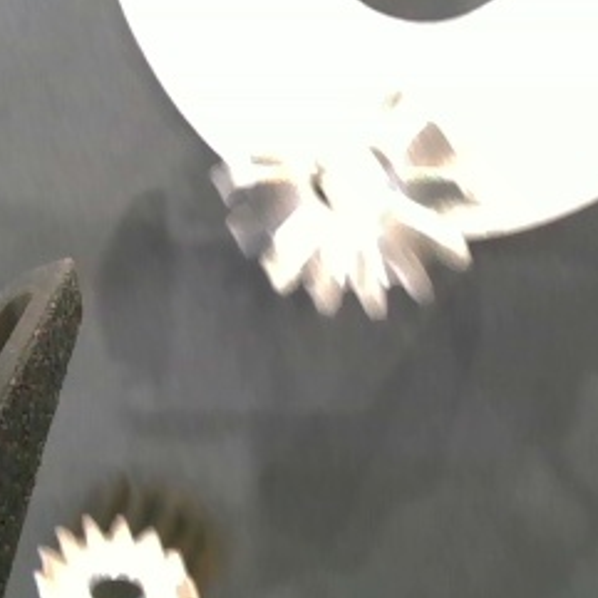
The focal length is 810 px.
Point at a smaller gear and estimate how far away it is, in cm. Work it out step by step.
Pixel: (117, 591)
Opposite edges: (38, 590), (197, 590)
Size in pixels = 197 - 38 = 159 px
True size: about 4.1 cm
Distance from the camera = focal length * true size / size in pixels = 810 * 4.1 / 159 = 20.9 cm
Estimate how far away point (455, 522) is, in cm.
21.6
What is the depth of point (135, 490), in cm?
22.0
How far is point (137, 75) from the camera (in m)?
0.180
